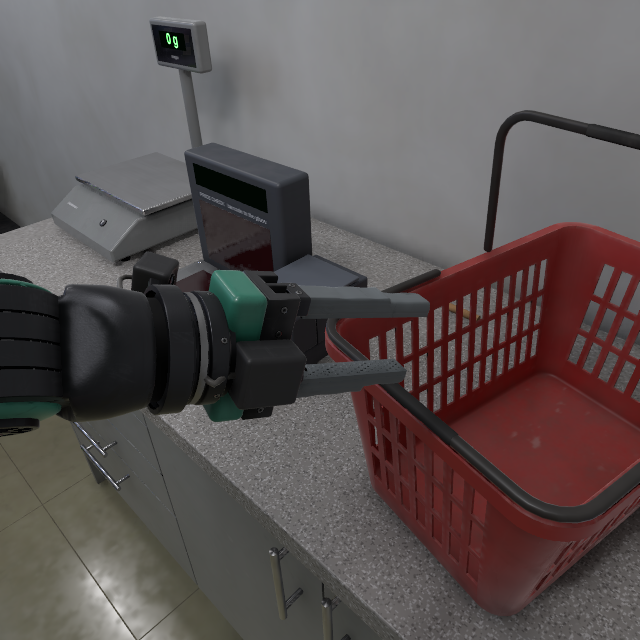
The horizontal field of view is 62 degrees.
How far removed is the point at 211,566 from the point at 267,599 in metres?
0.241

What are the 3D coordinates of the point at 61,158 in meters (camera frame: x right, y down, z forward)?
(-1.128, -0.705, 2.320)

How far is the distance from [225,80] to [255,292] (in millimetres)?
1189

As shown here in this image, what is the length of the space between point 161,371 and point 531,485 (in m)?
0.537

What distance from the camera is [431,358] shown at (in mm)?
652

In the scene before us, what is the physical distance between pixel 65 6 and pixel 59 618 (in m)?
1.833

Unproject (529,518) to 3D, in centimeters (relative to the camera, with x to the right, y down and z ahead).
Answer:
(14.1, 13.4, 35.9)

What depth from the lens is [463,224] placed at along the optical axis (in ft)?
3.283

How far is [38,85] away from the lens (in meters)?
2.145

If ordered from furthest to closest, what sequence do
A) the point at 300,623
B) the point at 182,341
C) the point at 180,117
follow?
1. the point at 180,117
2. the point at 300,623
3. the point at 182,341

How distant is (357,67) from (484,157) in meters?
0.310

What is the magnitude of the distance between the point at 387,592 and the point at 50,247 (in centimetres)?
105.3

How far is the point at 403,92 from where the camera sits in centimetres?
96.7

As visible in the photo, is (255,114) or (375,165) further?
(255,114)

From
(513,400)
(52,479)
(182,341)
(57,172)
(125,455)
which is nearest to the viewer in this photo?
(182,341)

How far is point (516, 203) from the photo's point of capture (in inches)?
35.68

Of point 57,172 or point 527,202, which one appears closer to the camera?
point 527,202

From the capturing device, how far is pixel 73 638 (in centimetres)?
138.7

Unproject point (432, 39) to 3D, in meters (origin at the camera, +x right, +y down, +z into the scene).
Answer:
(0.187, -0.466, 0.884)

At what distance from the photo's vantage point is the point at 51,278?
1098 millimetres

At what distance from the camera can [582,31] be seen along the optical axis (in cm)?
72.7

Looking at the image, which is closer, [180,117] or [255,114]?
[255,114]

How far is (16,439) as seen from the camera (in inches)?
77.15
